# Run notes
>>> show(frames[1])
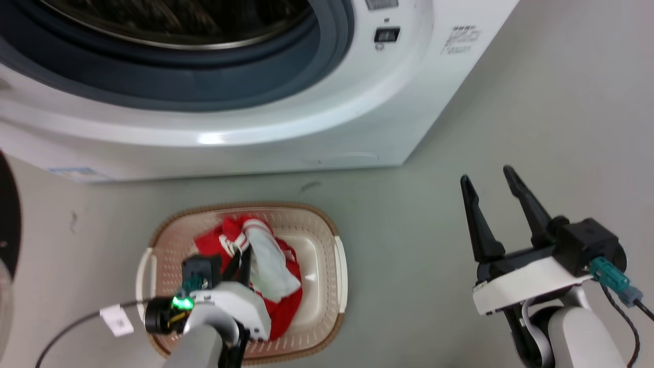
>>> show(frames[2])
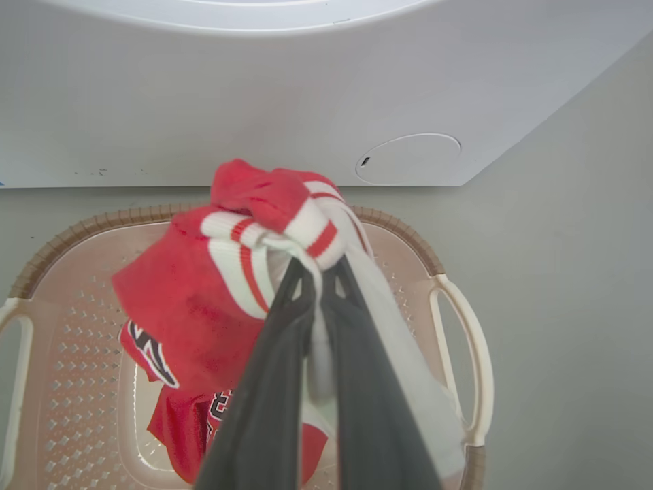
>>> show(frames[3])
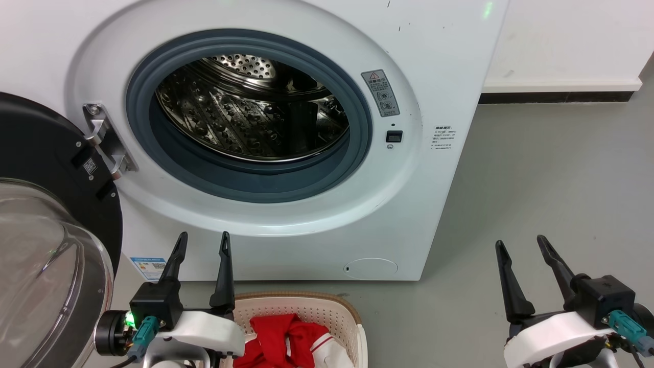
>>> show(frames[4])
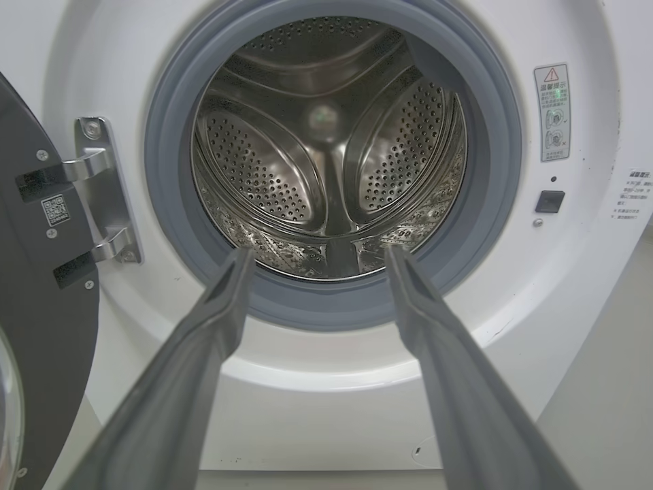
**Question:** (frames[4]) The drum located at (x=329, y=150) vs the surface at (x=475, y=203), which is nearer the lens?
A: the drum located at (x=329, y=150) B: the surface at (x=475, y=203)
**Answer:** B

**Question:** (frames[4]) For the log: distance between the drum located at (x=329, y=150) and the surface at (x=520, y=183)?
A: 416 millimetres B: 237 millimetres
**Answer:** A

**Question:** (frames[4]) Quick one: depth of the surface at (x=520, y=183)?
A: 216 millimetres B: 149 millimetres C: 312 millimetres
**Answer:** C

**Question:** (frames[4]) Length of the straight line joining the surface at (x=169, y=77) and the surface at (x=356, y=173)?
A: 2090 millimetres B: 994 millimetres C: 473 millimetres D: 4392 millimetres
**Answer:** C

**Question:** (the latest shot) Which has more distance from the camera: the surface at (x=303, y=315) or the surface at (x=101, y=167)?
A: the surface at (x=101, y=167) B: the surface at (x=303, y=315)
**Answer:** B

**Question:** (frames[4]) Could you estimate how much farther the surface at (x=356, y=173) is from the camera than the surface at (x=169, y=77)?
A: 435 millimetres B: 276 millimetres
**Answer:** A

